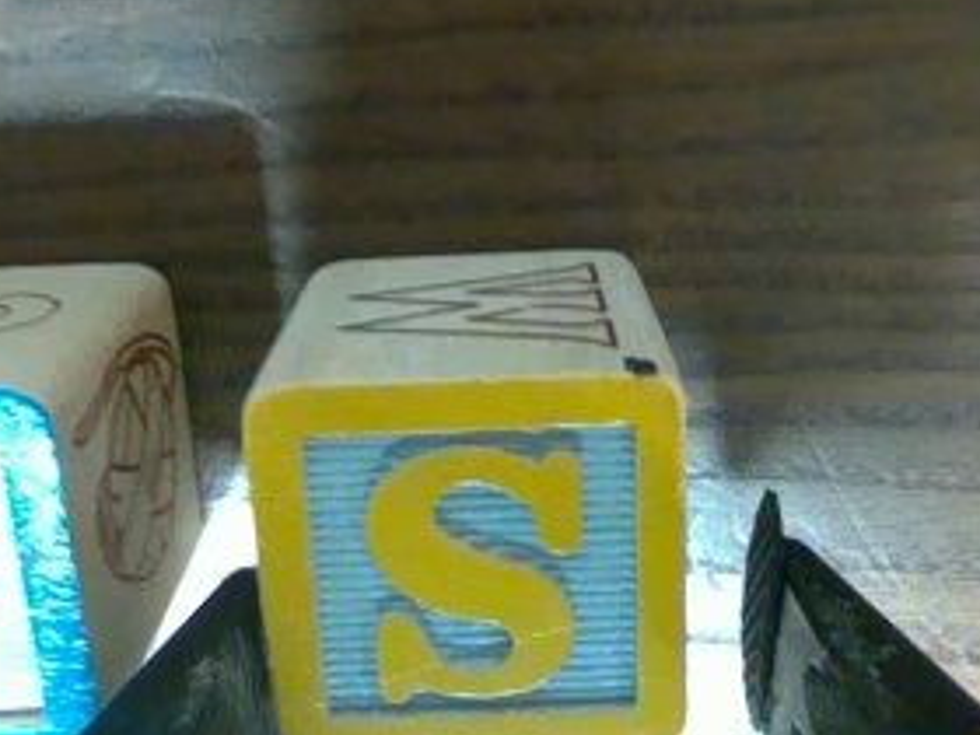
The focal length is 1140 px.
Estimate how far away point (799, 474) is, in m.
0.109
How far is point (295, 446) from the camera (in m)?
0.076
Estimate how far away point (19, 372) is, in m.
0.079
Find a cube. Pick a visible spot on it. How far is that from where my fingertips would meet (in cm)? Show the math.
Where the fingertips would meet: pixel (491, 660), depth ~ 9.5 cm
Cube: pixel (470, 390), depth ~ 7.5 cm
Forward = object depth - fingertip depth = 7.5 - 9.5 = -2.0 cm
Right of the fingertips ~ -0.1 cm
Down from the fingertips ~ -2.5 cm
Straight-line distance = sqrt(forward**2 + right**2 + down**2) = sqrt((-2.0)**2 + (-0.1)**2 + (-2.5)**2) = 3.2 cm
